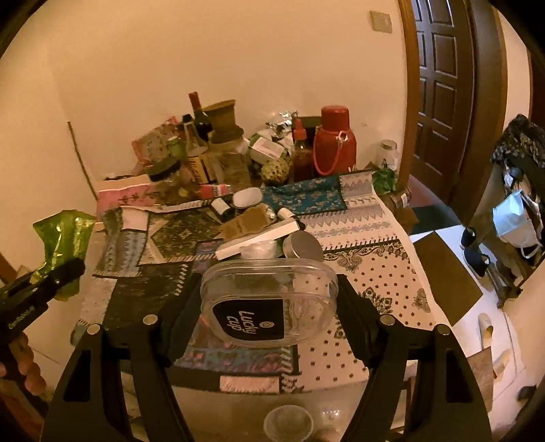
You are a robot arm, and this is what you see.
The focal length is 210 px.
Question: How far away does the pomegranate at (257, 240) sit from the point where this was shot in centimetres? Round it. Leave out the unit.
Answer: not visible

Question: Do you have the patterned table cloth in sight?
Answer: yes

